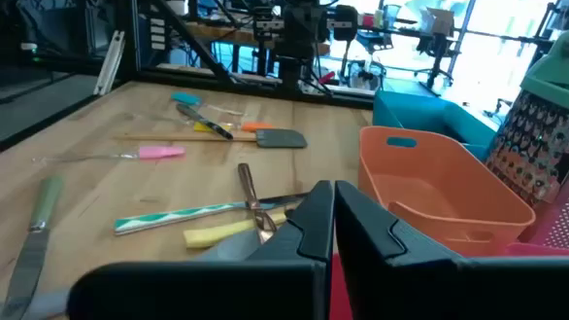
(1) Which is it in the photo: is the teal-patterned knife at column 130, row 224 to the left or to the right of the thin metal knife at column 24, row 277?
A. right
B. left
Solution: A
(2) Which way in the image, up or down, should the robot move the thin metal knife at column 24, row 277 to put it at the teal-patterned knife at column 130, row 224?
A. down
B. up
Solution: B
